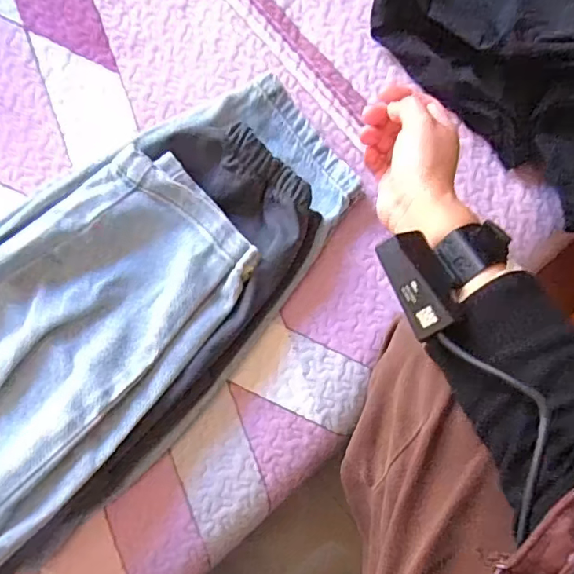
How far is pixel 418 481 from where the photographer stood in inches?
14.99

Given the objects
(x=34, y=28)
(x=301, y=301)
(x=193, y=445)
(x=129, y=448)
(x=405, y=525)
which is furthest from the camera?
(x=34, y=28)

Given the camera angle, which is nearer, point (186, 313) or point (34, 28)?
point (186, 313)

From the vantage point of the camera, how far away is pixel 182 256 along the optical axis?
471 millimetres

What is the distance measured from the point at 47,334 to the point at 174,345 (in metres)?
0.104

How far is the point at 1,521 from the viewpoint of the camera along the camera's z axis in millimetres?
378

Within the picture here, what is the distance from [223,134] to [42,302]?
20.9cm

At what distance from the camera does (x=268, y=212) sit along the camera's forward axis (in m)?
0.503

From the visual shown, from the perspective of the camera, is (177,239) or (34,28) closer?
(177,239)

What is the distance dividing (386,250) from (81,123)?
1.170 feet

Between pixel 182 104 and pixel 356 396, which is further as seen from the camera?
pixel 182 104

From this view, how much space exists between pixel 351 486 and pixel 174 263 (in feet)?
0.850

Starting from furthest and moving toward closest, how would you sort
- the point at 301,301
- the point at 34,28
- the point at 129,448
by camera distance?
the point at 34,28 → the point at 301,301 → the point at 129,448

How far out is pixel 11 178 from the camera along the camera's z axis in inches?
20.68

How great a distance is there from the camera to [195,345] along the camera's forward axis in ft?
1.487

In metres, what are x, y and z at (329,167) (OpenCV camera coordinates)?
(0.042, -0.111, 0.539)

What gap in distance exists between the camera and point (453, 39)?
0.547 m

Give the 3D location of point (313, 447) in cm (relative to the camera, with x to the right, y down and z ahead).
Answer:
(2.6, 15.8, 49.2)

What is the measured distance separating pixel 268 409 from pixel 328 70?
35.3 cm

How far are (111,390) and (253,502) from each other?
17.1cm

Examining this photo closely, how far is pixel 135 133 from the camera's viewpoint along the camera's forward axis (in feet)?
1.797

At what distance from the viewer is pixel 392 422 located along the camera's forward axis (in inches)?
16.53

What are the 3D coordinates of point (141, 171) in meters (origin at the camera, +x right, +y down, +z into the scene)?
(-0.124, -0.094, 0.473)
